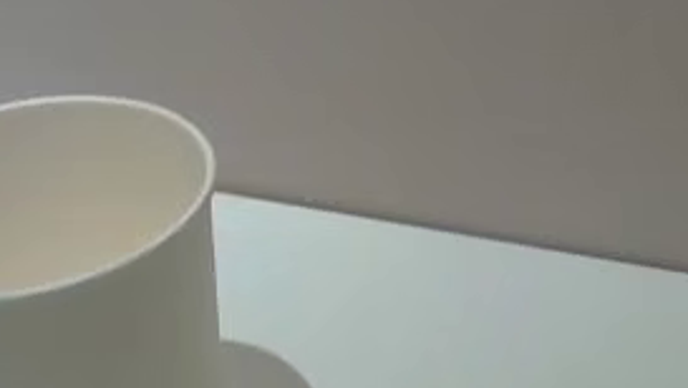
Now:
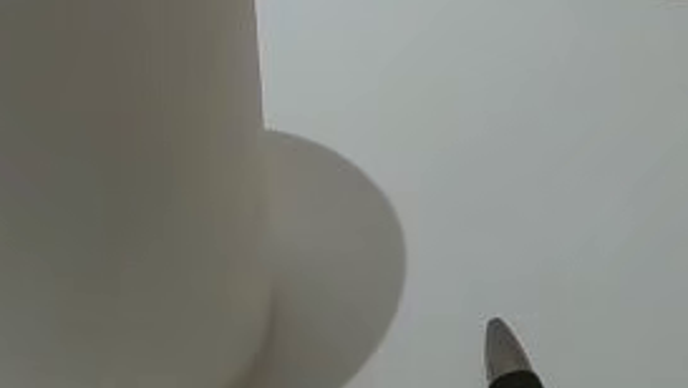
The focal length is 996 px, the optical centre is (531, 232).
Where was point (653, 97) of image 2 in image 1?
[504, 316]
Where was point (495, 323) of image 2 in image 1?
out of view
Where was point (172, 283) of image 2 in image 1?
out of view
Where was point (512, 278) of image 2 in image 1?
out of view
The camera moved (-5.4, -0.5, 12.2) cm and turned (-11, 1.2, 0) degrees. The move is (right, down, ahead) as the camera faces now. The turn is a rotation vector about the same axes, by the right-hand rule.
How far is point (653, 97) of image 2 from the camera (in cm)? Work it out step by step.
In image 1: (504, 316)
Lens distortion: small
Corrected for the turn = (504, 316) rotated by (11, -1.2, 0) degrees = (483, 124)
Shift in x = 483 - 653 = -170 px
Pixels from centre = 483 - 531 = -48 px
Depth = (focal length * move right - pixels from centre * move ahead) / shift = (996 * (-5.4) - (-48) * 12.2) / (-170) = (-5378.4 - (-585.6)) / (-170) = -4792.8 / (-170) = 28.2 cm
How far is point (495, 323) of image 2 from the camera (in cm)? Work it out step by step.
In image 1: out of view, so can't triangulate
Estimated depth: about 22.1 cm
